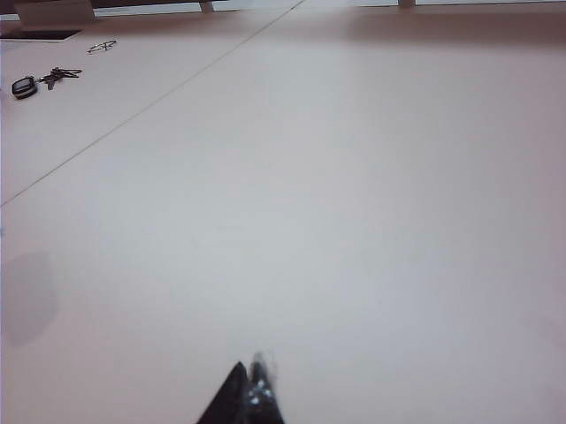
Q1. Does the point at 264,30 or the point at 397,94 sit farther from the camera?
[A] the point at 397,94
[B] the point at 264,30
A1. B

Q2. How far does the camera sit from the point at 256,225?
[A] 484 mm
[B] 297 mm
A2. B

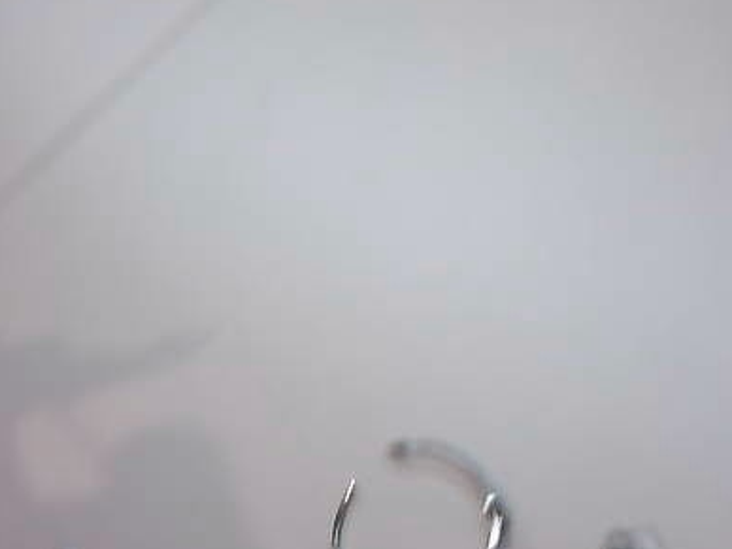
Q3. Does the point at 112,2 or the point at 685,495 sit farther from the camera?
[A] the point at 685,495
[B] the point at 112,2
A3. B

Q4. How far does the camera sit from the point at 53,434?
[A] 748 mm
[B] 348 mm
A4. B

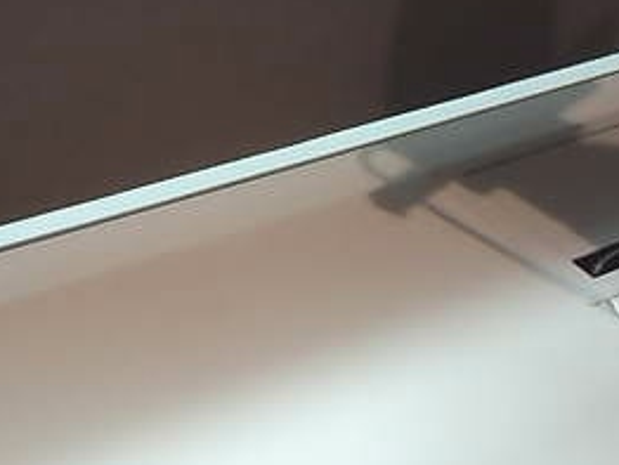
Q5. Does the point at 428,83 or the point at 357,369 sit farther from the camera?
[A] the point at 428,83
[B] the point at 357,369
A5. A

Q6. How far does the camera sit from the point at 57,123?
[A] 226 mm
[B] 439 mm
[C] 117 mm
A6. B

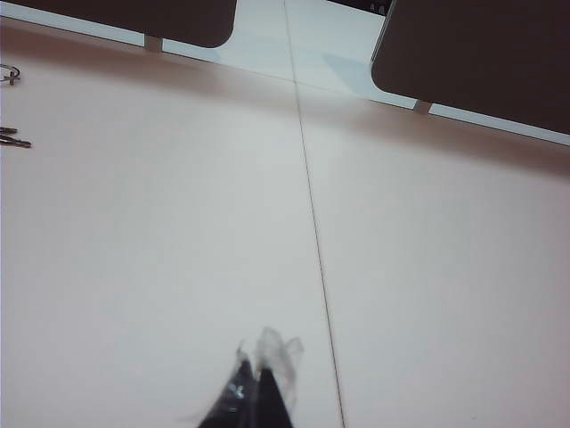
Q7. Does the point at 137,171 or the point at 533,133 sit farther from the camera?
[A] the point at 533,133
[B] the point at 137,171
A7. A

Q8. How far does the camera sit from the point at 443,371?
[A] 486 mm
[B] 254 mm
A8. B

